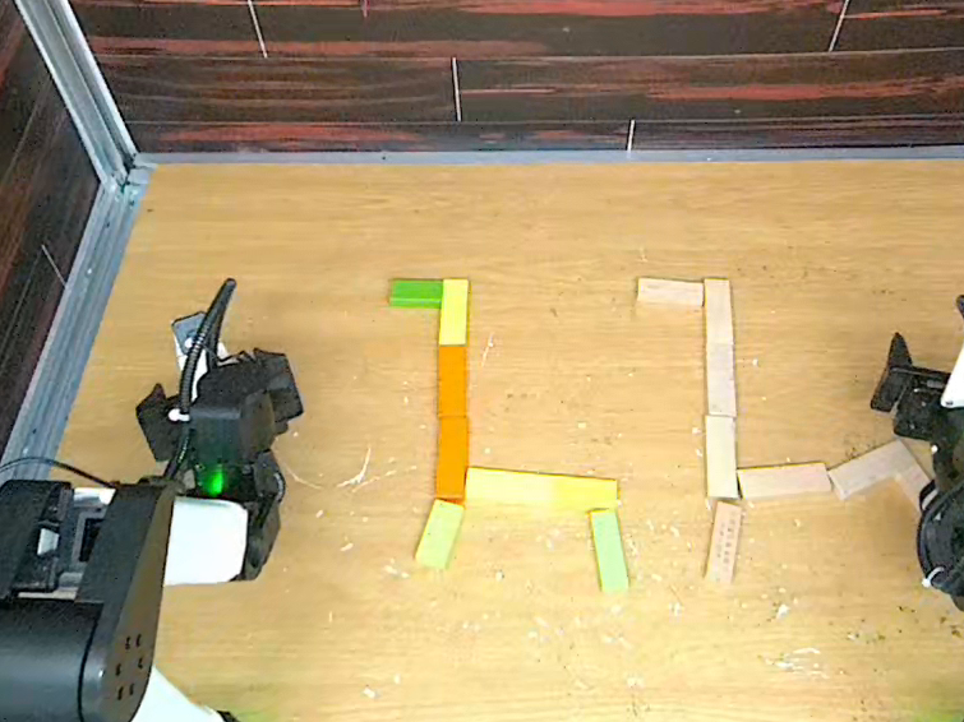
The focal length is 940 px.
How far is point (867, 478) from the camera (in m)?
0.932
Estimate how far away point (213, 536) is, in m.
0.649
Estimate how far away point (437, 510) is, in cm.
90.8
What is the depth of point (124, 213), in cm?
119.0
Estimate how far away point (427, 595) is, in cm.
87.4
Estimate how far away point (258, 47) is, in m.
1.105
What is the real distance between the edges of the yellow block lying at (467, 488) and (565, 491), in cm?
9.9
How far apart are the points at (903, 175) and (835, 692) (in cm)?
65.7
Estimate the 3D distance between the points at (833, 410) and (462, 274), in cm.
43.5
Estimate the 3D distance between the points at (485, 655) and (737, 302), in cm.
47.1
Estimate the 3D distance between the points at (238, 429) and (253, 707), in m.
0.278
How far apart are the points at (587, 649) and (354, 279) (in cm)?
47.9
